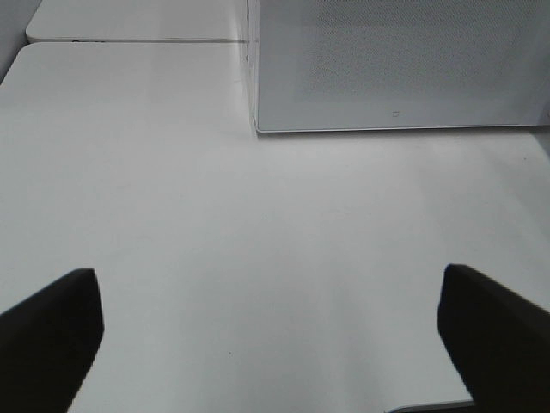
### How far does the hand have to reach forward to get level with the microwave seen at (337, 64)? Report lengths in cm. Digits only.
37.3

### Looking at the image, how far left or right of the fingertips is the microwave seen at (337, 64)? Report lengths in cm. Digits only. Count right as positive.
7.4

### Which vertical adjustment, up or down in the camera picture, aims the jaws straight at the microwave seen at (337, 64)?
up

